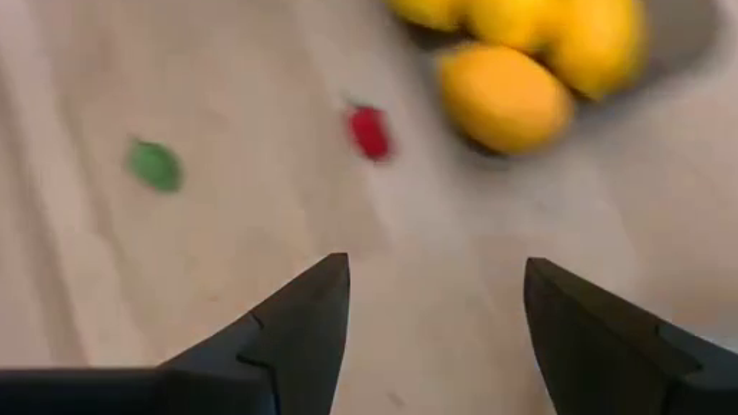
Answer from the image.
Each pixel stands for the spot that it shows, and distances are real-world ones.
- point (20, 194)–point (725, 329) distance: 49.4 cm
- line length point (506, 184) to the dark bin seen at (684, 35): 12.6 cm
- true distance point (517, 253) to point (134, 108): 29.4 cm
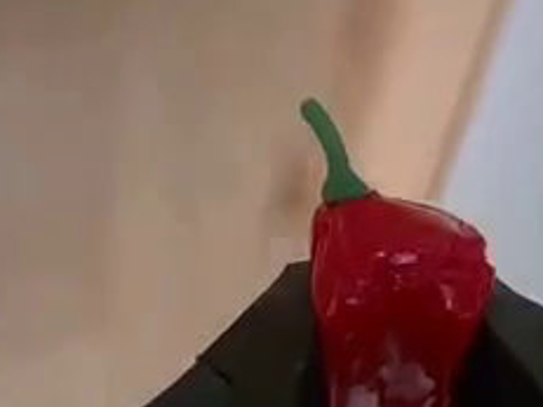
- point (121, 57)–point (332, 403) distance: 7.8 cm
- line length point (22, 316) to point (283, 227): 6.2 cm
- true distance point (311, 208) to point (367, 356): 10.2 cm
